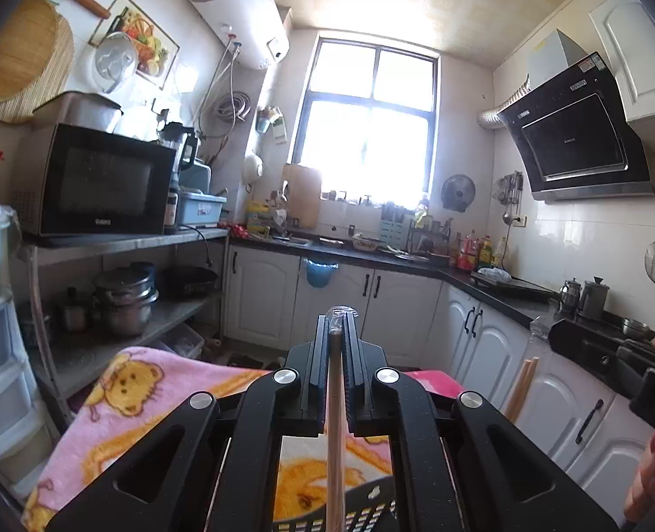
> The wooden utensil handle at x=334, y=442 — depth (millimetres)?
110 millimetres.
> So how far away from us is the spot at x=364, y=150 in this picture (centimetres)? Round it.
200 centimetres.
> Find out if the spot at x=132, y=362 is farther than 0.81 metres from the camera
No.
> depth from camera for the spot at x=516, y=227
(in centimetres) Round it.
150 centimetres.
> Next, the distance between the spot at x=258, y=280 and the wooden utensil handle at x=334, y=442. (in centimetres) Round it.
144 centimetres.
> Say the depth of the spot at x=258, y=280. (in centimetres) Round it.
149 centimetres.
